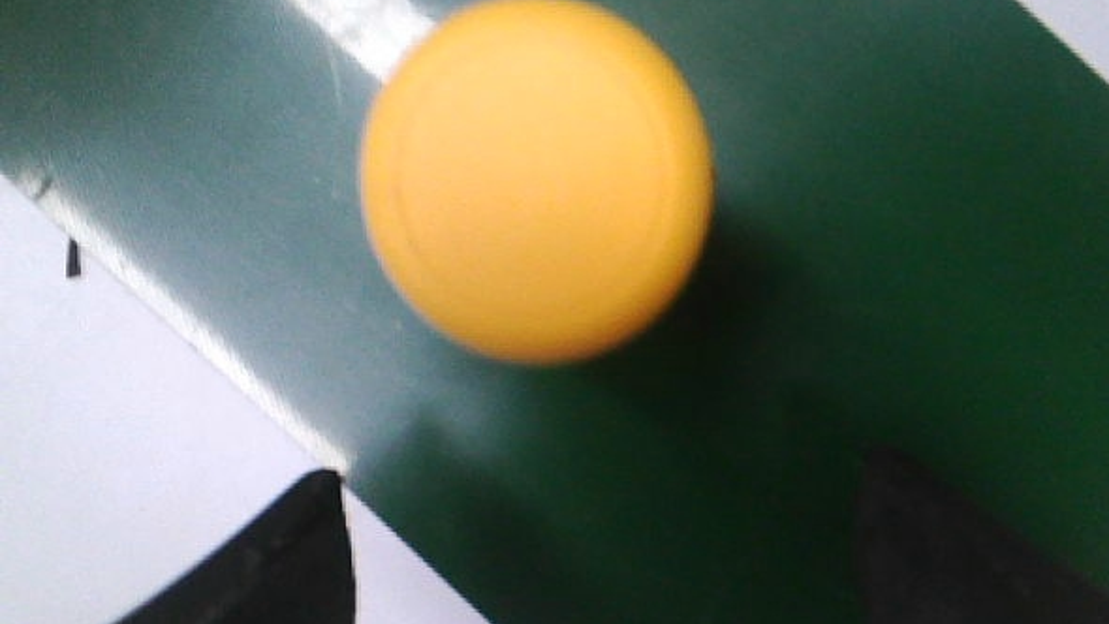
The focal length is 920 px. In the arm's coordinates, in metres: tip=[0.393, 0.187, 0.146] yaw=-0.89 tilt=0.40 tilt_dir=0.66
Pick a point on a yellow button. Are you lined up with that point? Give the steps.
Yellow button: pixel (536, 177)
Going straight down, the gripper lands at: (613, 463)
Gap right in the image ≈ -0.008 m
Gap up in the image ≈ 0.040 m
Image right, in the arm's axes = (cos(yaw), sin(yaw)) = (cos(-0.89), sin(-0.89)) = (0.629, -0.777)
Image up, in the arm's axes = (-sin(yaw), cos(yaw)) = (0.777, 0.629)
Move = gap right × image right + gap up × image up = -0.008 × (0.629, -0.777) + 0.040 × (0.777, 0.629) = (0.026, 0.031) m
Target = tip + move = (0.393, 0.187) + (0.026, 0.031) = (0.419, 0.218) m
Length of the move = √(0.026² + 0.031²) = 0.040 m
Lined up (within 0.02 m)? 0.040 ≥ 0.02, so no
